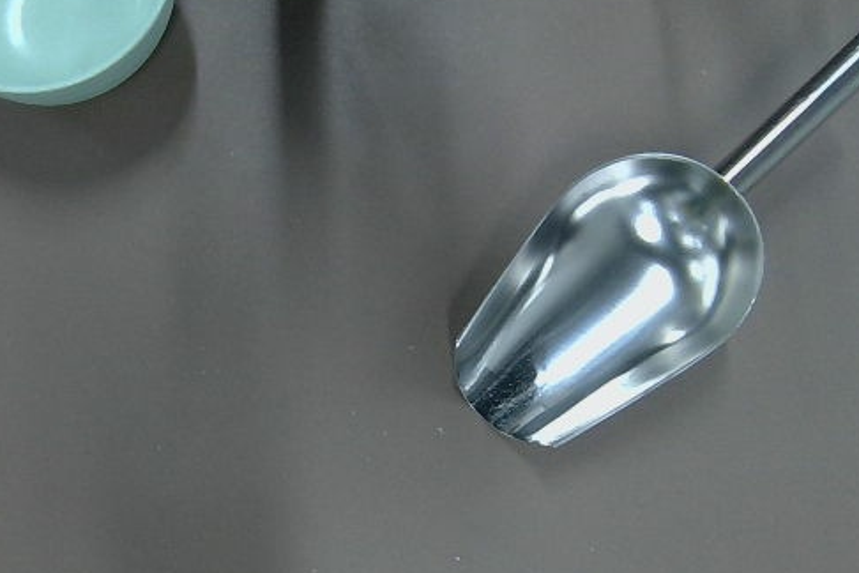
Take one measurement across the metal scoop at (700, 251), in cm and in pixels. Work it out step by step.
True size ≈ 8.9 cm
Opposite edges: (634, 155), (745, 317)
Apparent size = √((745 - 634)² + (317 - 155)²) = 196 px
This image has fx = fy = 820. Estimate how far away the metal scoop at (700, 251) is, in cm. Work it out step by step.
Depth = focal length · true size / apparent size = 820 · 8.9 / 196 = 37.2 cm
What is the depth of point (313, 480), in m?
0.40
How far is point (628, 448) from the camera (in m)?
0.40
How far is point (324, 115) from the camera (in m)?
0.42
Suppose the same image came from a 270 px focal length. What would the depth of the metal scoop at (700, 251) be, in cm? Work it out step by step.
Depth = focal length · true size / apparent size = 270 · 8.9 / 196 = 12.3 cm
